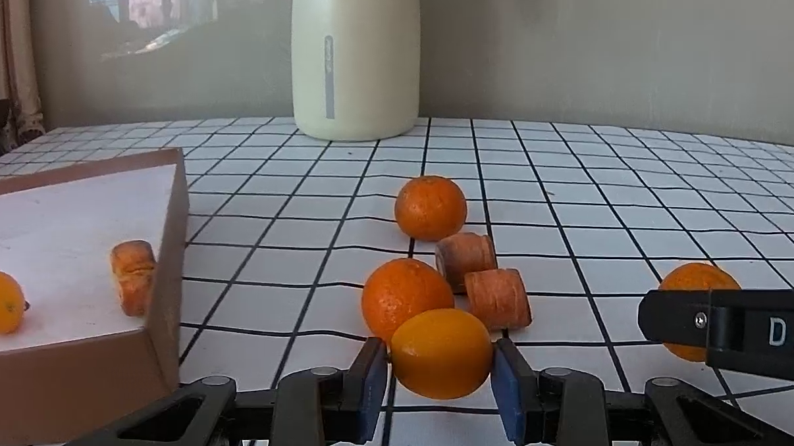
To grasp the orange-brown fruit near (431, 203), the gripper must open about 0.042 m.
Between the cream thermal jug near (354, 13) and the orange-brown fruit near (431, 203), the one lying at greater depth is the cream thermal jug.
